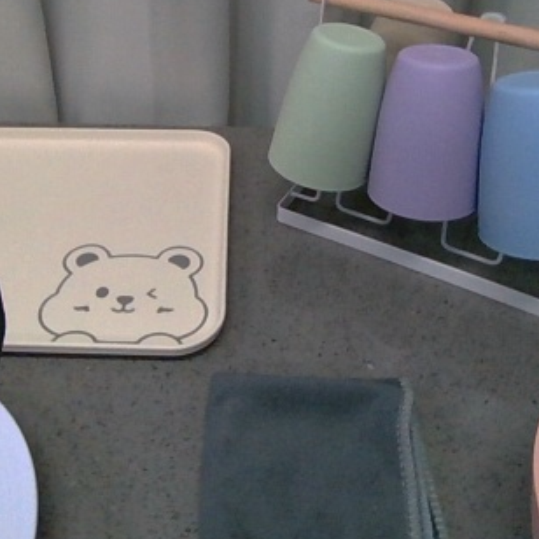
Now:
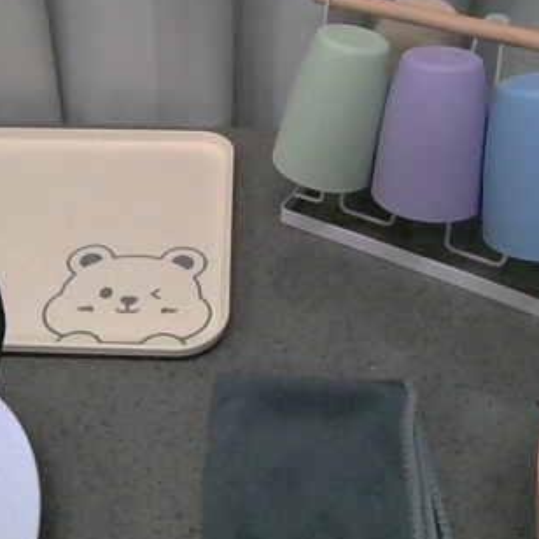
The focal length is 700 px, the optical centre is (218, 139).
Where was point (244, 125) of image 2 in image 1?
[240, 124]
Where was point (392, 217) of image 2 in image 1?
[389, 216]
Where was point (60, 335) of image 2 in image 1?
[56, 334]
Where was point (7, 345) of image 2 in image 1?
[6, 345]
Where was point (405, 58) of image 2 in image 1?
[400, 57]
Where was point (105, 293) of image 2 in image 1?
[101, 292]
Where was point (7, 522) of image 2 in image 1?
[3, 522]
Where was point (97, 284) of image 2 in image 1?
[93, 284]
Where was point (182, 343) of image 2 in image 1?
[179, 343]
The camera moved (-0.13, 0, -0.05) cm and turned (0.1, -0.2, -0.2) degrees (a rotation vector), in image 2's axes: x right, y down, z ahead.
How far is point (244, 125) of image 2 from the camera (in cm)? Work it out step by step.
Match in image 1: (240, 124)
Lens distortion: small
With the camera's turn undone = (240, 124) rotated by (-0.1, 0.2, 0.2) degrees = (242, 125)
Shift in x = 242 - 244 = -2 px, too small to triangulate
Depth ≈ 73.7 cm
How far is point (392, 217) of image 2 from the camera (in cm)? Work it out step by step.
Match in image 1: (389, 216)
Lens distortion: small
With the camera's turn undone = (389, 216) rotated by (-0.1, 0.2, 0.2) degrees = (391, 218)
Shift in x = 391 - 392 = -1 px, too small to triangulate
Depth ≈ 56.0 cm
